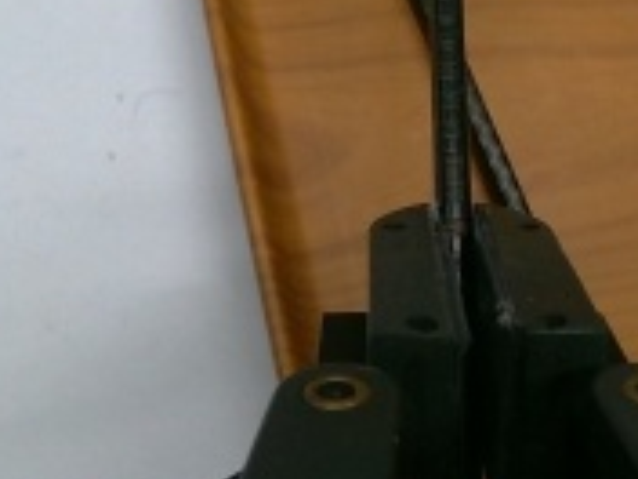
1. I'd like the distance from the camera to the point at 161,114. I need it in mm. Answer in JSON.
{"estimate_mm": 159}
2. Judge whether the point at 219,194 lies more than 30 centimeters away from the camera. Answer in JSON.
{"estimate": false}
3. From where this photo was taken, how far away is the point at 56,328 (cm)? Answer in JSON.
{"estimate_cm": 14.0}
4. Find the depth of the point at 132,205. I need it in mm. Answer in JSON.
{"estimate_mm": 151}
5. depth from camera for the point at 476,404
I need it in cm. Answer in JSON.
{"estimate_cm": 8.8}
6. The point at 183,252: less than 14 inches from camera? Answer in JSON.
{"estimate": true}
